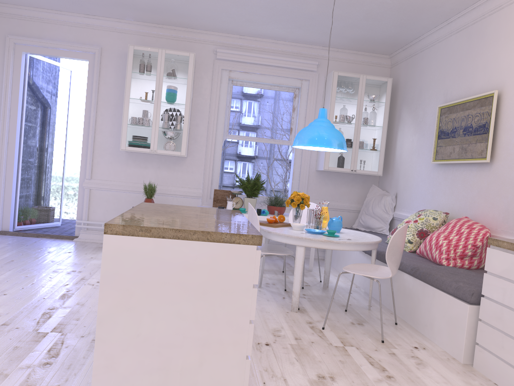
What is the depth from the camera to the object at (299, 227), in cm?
409.5
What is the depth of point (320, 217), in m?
4.076
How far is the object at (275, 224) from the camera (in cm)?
427.3
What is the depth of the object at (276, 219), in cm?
429.4
